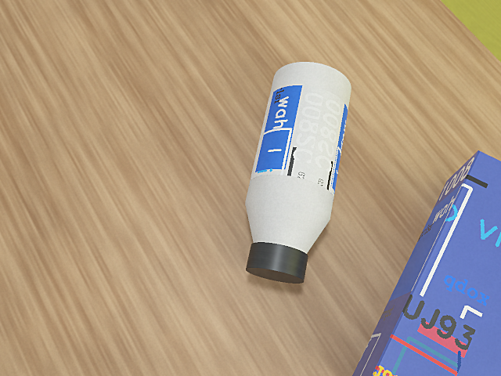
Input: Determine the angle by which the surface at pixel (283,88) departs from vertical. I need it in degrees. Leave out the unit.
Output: 50
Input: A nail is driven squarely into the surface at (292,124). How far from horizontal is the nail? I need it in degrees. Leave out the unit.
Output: 75
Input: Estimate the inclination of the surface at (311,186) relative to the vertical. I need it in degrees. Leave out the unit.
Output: 66
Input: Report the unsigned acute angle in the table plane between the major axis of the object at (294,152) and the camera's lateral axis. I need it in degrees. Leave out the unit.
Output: 78
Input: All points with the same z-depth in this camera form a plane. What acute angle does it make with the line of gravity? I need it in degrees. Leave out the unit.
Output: 70
